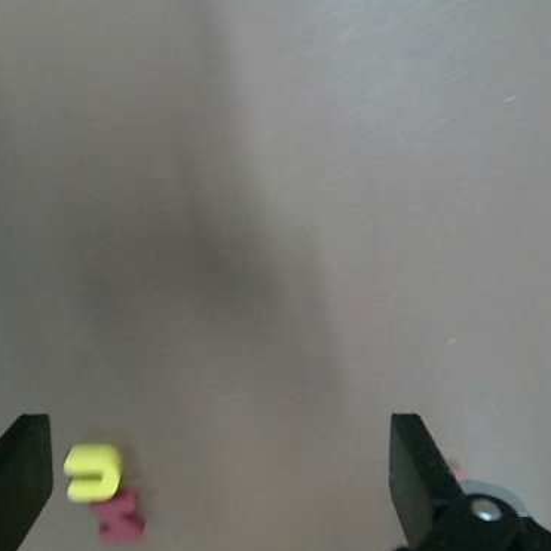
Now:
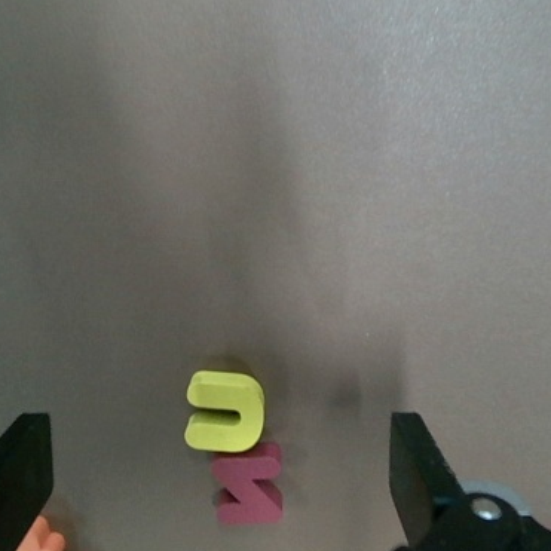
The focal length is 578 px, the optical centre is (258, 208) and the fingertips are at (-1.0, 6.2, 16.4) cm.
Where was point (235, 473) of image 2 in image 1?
[106, 512]
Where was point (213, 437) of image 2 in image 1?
[84, 492]
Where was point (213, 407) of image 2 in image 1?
[83, 473]
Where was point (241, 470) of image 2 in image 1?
[110, 510]
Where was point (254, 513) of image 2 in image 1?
[123, 536]
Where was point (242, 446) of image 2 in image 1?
[106, 496]
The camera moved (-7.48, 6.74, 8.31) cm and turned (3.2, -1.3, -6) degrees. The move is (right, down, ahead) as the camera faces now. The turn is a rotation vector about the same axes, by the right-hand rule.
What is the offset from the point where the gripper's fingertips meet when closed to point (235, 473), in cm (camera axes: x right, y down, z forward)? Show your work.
Match in image 1: (106, 512)
Lens distortion: small
Corrected for the turn = (106, 512) rotated by (-3.2, 1.3, 6) degrees = (82, 535)
Parallax in x = 82 − 235 = -153 px
Pixels from centre = 82 − 258 = -176 px
Depth = (focal length × move right − pixels from centre × move ahead) / parallax = (578 × (-7.48) − (-176) × 8.31) / (-153) = (-4323.44 − (-1462.56)) / (-153) = -2860.88 / (-153) = 18.7 cm
Right of the camera = (x − centre x) × depth / focal length = (235 − 258) × 18.7 / 578 = -0.7 cm
Down from the camera = (y − centre y) × depth / focal length = (473 − 208) × 18.7 / 578 = 8.6 cm
From the fingertips = (right, down, depth) − fingertips = (-0.7, 8.6, 18.7) − (-1.0, 6.2, 16.4) = (0.3, 2.4, 2.3) cm
Would closing now pinch that exact spot? no
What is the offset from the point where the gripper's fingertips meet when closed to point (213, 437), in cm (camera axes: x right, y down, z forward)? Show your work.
Match in image 1: (84, 492)
Lens distortion: small
Corrected for the turn = (84, 492) rotated by (-3.2, 1.3, 6) degrees = (62, 511)
Parallax in x = 62 − 213 = -151 px
Pixels from centre = 62 − 258 = -196 px
Depth = (focal length × move right − pixels from centre × move ahead) / parallax = (578 × (-7.48) − (-196) × 8.31) / (-151) = (-4323.44 − (-1628.76)) / (-151) = -2694.68 / (-151) = 17.8 cm
Right of the camera = (x − centre x) × depth / focal length = (213 − 258) × 17.8 / 578 = -1.4 cm
Down from the camera = (y − centre y) × depth / focal length = (437 − 208) × 17.8 / 578 = 7.1 cm
From the fingertips = (right, down, depth) − fingertips = (-1.4, 7.1, 17.8) − (-1.0, 6.2, 16.4) = (-0.4, 0.9, 1.4) cm
Would closing now pinch that exact spot? maybe
